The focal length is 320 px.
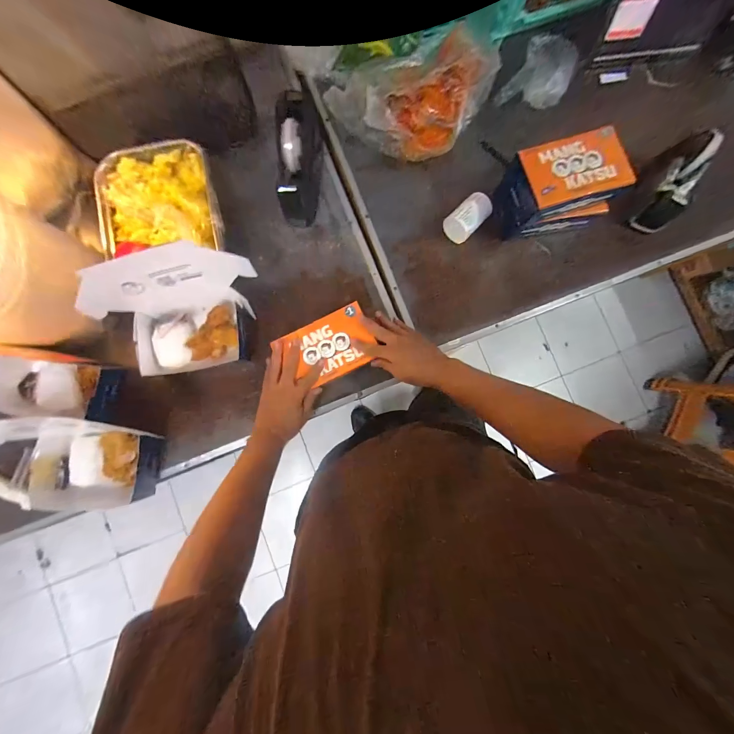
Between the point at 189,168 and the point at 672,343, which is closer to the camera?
the point at 189,168

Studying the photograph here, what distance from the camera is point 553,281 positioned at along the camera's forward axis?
68.1 centimetres

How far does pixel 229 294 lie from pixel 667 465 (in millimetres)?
657

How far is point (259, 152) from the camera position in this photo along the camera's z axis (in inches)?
26.25

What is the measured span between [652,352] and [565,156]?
125.4 cm

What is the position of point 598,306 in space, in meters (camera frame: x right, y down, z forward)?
(1.024, -0.268, 1.392)

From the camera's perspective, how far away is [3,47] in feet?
1.712

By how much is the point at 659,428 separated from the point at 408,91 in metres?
1.503

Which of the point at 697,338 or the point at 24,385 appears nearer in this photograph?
the point at 24,385

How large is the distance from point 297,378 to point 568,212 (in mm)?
587

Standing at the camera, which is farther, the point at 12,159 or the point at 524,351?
the point at 524,351

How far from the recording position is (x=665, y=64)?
0.711 metres

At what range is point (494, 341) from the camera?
1555mm

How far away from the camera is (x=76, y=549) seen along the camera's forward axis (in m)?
1.399

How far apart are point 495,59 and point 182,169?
60.5 centimetres

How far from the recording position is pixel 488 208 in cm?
60.5

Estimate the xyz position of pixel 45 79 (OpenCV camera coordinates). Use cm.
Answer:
(-59.3, -53.0, 58.1)

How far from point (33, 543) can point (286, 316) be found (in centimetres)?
159.7

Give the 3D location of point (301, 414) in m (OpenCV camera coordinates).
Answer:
(-0.115, 0.084, 0.552)

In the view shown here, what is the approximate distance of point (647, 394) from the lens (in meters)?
1.397

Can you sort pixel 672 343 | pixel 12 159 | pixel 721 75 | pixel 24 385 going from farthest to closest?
pixel 672 343, pixel 721 75, pixel 24 385, pixel 12 159

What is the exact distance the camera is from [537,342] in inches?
57.06

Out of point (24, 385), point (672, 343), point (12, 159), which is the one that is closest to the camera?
point (12, 159)
